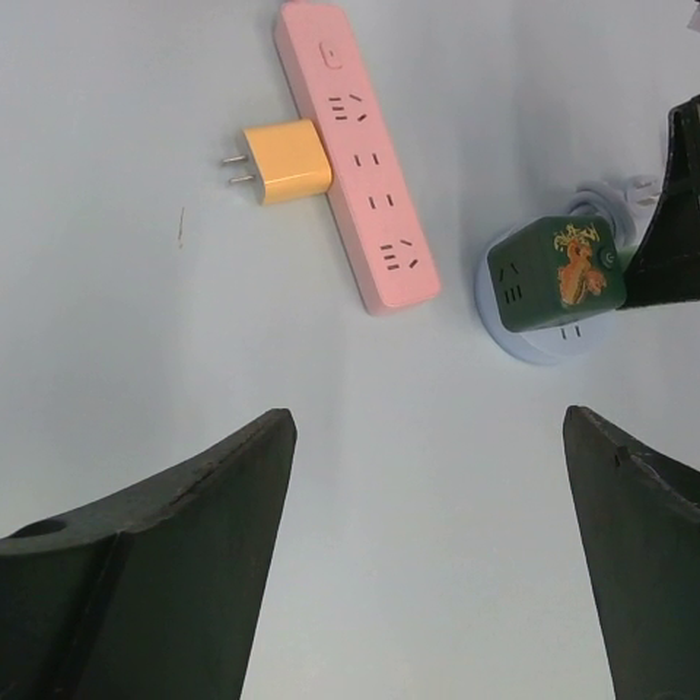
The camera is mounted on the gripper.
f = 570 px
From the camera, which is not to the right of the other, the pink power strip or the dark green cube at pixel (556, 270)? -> the pink power strip
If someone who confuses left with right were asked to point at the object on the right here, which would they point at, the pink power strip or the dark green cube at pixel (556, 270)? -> the pink power strip
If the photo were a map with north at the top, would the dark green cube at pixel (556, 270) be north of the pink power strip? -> no
